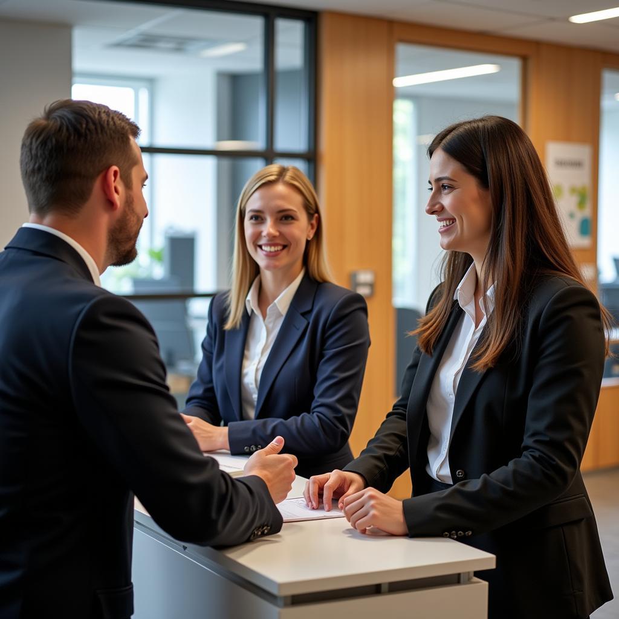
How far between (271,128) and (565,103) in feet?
7.82

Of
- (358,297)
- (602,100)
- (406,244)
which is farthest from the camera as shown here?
(406,244)

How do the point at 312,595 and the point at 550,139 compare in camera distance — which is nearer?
the point at 312,595

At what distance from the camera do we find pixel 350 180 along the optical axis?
5461 mm

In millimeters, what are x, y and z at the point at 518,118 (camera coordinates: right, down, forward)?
(1478, -1350, 6270)

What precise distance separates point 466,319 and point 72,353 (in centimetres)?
110

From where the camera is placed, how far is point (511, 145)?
6.68ft

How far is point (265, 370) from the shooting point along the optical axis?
2.81 metres

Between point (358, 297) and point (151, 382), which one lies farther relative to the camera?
point (358, 297)

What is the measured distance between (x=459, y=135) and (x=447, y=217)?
20 cm

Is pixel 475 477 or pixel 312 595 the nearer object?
pixel 312 595

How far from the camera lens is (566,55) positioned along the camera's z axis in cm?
634

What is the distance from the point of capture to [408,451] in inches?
86.6

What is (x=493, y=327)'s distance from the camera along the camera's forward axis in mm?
2004

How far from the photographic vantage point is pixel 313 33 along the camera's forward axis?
5328mm

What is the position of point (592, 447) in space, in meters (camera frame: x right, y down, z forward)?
(2.08, 1.02, 6.53)

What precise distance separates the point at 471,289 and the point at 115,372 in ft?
3.42

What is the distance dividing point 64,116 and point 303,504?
3.38ft

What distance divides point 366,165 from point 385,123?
30 cm

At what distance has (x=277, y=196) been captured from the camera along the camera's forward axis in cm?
300

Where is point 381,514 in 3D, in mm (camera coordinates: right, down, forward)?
(149, 423, 1826)

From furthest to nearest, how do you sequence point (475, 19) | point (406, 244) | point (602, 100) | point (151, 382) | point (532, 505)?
1. point (406, 244)
2. point (602, 100)
3. point (475, 19)
4. point (532, 505)
5. point (151, 382)

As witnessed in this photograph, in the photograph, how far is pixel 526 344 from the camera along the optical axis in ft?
6.28
